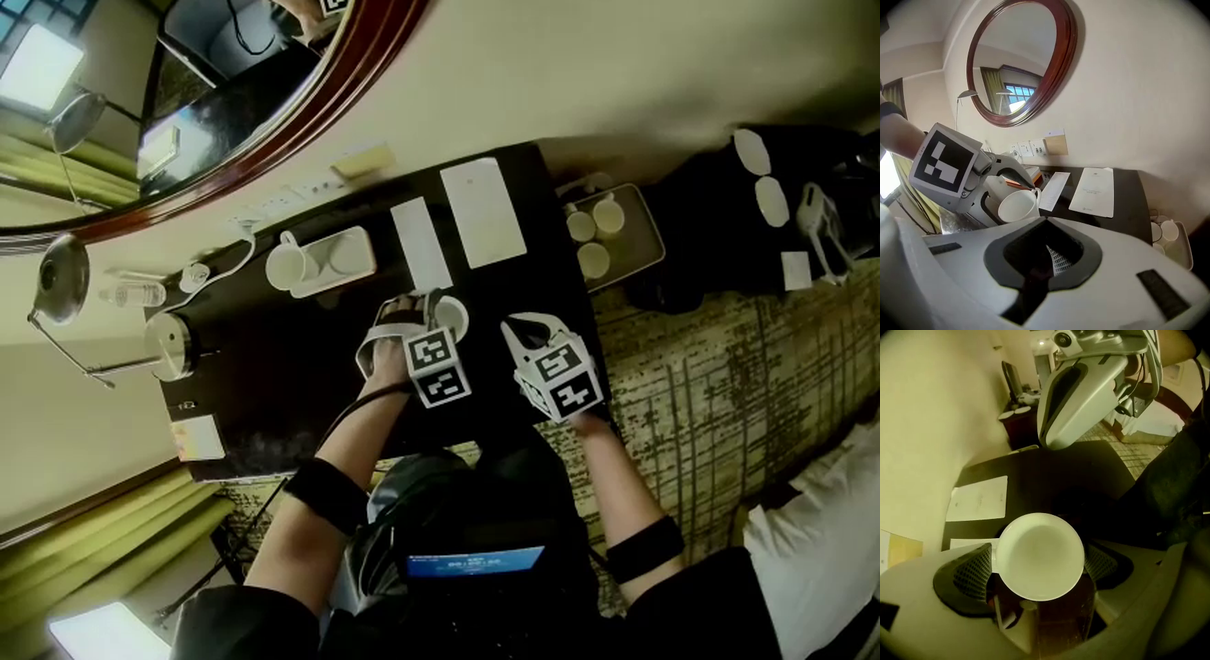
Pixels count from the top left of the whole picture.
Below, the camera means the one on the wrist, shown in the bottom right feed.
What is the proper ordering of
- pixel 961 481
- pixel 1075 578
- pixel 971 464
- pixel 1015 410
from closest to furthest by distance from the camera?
1. pixel 1075 578
2. pixel 961 481
3. pixel 971 464
4. pixel 1015 410

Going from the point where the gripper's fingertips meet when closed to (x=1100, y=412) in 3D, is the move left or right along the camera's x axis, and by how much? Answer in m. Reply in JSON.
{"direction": "right", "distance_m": 0.041}

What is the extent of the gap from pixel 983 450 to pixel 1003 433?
432 mm

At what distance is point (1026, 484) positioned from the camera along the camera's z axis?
0.750 feet

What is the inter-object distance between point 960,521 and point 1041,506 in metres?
0.219

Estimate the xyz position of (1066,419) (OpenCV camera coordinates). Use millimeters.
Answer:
(16, -55, 59)

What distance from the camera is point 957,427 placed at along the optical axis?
266mm

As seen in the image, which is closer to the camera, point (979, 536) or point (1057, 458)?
point (979, 536)

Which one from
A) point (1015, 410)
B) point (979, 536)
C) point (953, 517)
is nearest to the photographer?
point (979, 536)

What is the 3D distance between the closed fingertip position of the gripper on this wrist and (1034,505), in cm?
9.9

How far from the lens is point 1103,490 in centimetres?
20.1

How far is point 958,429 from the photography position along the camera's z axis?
275 mm

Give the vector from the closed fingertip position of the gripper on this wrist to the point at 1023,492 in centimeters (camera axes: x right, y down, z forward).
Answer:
(-4.9, -5.7, 10.8)

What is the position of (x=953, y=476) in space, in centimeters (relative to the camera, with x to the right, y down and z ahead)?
(-33.1, -6.5, 26.5)

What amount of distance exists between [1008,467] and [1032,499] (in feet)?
0.432

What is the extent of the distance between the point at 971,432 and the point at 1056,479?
1.637ft

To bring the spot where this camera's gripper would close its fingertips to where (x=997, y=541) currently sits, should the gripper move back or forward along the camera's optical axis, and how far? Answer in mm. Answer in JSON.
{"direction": "forward", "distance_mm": 63}

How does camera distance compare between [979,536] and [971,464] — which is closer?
[979,536]

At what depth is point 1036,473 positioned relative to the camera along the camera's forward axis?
24.0cm

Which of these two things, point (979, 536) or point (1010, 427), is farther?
point (1010, 427)

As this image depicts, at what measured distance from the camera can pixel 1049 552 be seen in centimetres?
10.4

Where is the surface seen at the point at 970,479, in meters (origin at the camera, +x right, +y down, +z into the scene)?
(-0.242, -0.048, 0.262)

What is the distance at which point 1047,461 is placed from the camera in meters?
0.255

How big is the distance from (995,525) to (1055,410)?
21.8 centimetres

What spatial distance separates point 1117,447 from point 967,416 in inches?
71.50

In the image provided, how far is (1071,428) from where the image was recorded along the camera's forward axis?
0.065 m

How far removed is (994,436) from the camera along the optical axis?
0.592 metres
